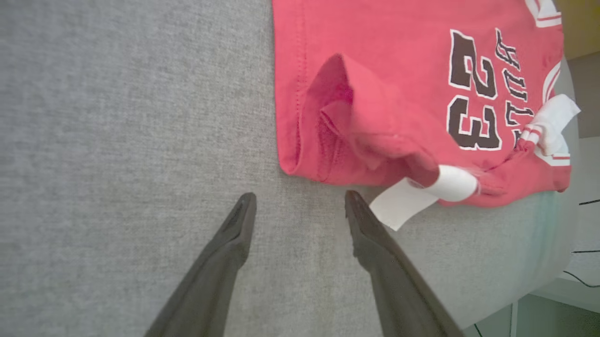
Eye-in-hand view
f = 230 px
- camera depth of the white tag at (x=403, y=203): 12.9 cm
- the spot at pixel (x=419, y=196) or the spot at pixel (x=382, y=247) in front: The spot at pixel (x=382, y=247)
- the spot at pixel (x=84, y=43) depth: 8.2 cm
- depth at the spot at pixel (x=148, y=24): 9.1 cm
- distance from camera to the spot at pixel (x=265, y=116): 11.3 cm
